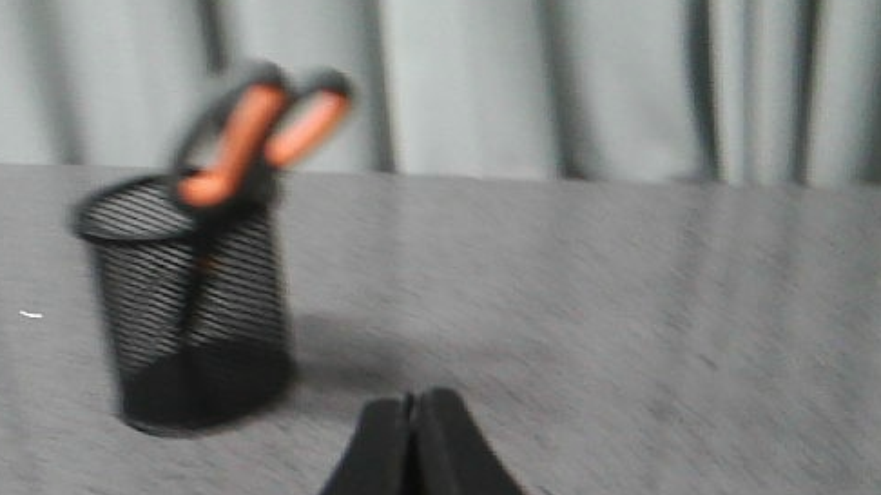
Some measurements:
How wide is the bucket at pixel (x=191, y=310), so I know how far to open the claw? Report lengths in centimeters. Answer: I'd estimate 7.3 centimeters.
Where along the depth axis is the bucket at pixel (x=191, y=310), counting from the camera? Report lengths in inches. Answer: It's roughly 14.3 inches from the lens.
